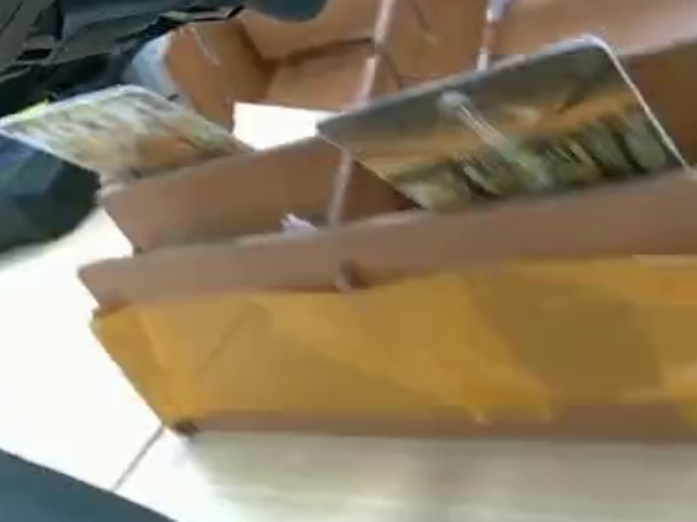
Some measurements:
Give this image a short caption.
Patterned cards at a taped cardboard box

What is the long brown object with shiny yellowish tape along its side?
It looks like an open cardboard box.

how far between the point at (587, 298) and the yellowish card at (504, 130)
roughly 4.2 centimeters

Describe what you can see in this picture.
A blurry, tilted view shows an open brown cardboard box with yellowish tape on its side, two patterned cards with rounded corners at its top, and a pale tiled surface below.

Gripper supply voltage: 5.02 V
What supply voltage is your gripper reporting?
5.02 V

